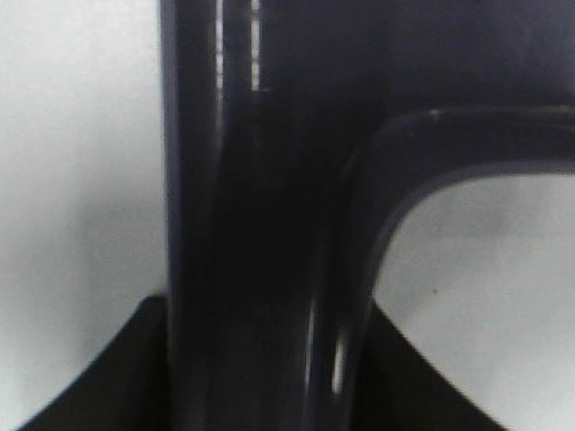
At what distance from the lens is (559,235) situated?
4.38 inches

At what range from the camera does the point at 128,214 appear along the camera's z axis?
10.2 centimetres

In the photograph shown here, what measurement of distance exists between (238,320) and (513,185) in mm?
50

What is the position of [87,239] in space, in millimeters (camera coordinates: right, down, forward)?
(-31, 4, 102)

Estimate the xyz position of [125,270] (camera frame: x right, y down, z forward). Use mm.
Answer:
(-26, 9, 106)

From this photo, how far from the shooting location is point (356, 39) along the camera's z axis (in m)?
0.099

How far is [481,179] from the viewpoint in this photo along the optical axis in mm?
107

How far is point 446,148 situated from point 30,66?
0.209 feet

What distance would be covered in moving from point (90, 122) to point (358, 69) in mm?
41

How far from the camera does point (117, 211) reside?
10.1cm

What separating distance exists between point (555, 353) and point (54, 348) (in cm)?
8.6

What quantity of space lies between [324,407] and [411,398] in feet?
0.105

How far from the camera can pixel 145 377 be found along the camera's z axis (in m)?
0.091

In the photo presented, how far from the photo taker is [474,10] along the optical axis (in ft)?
0.325

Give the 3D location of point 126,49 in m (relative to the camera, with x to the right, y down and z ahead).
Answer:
(-0.023, -0.024, 0.092)

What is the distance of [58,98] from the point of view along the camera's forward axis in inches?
3.67

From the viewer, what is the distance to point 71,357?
112mm

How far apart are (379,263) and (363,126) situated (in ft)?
0.077
